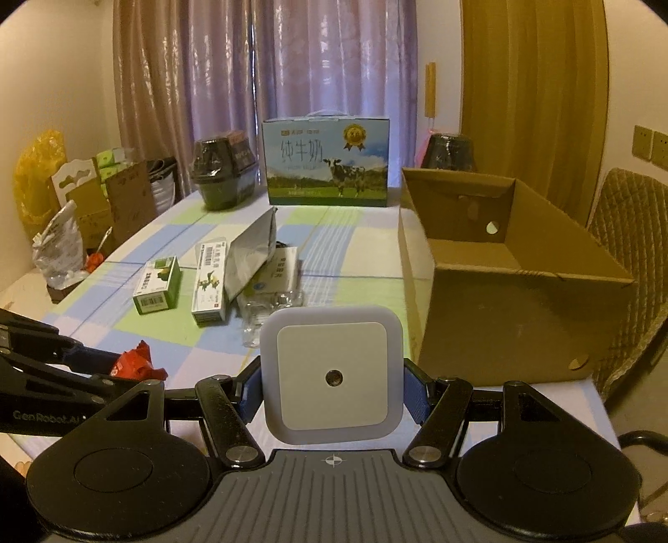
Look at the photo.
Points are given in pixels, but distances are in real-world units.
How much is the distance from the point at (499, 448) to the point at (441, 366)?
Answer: 22 centimetres
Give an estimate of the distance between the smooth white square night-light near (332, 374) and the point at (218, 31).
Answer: 184 centimetres
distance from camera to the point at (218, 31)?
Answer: 115 centimetres
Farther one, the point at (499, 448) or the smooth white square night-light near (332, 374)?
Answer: the smooth white square night-light near (332, 374)
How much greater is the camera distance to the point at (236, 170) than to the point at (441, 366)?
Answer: 40 centimetres
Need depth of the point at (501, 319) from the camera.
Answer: 22 centimetres
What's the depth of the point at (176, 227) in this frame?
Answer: 63 centimetres
